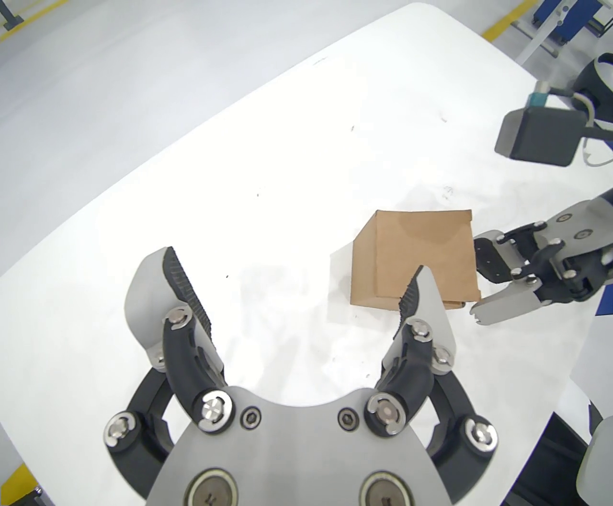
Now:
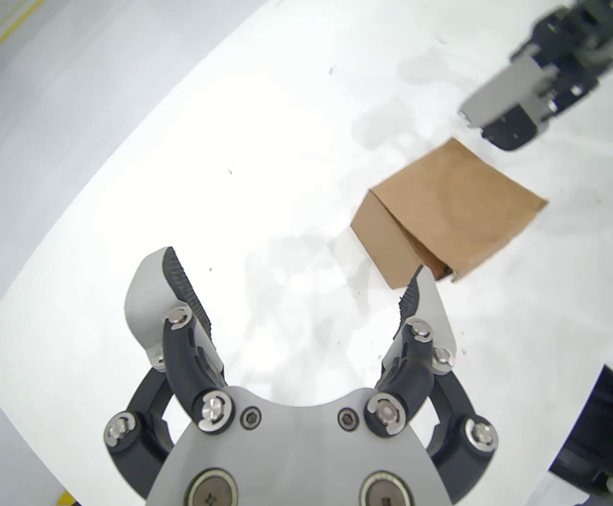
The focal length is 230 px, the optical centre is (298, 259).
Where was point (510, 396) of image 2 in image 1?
hidden
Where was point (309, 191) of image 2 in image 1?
[324, 223]
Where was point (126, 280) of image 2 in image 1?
hidden
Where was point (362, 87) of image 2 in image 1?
[378, 147]
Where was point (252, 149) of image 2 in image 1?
[281, 179]
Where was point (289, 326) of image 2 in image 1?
[292, 337]
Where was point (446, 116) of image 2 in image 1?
[441, 183]
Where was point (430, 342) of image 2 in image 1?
on the gripper
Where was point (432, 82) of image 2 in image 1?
[434, 153]
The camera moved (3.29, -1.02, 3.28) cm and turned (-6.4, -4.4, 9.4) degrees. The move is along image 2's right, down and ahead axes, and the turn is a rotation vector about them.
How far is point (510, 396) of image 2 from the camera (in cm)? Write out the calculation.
Match in image 1: hidden, so can't triangulate
Estimated depth: about 20.6 cm
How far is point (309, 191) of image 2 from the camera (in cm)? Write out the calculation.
Match in image 1: (324, 223)
Lens distortion: small
Corrected for the turn = (324, 223) rotated by (6.4, 4.4, -9.4) degrees = (334, 190)
Parallax in x = 334 - 309 = 25 px
Pixels from centre = 334 - 298 = 36 px
Depth = (focal length * move right - pixels from centre * move ahead) / parallax = (230 * 3.29 - 36 * 3.28) / 25 = (756.7 - 118.08) / 25 = 638.62 / 25 = 25.5 cm
